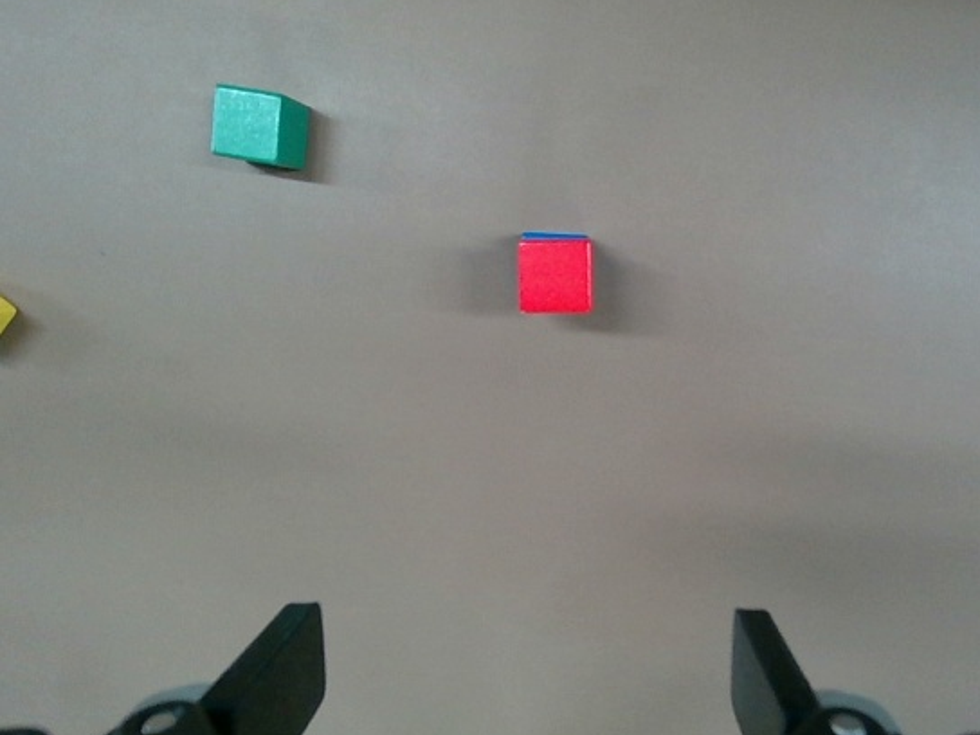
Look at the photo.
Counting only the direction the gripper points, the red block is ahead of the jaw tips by 0.32 metres.
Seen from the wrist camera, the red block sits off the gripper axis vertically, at 0.09 metres up.
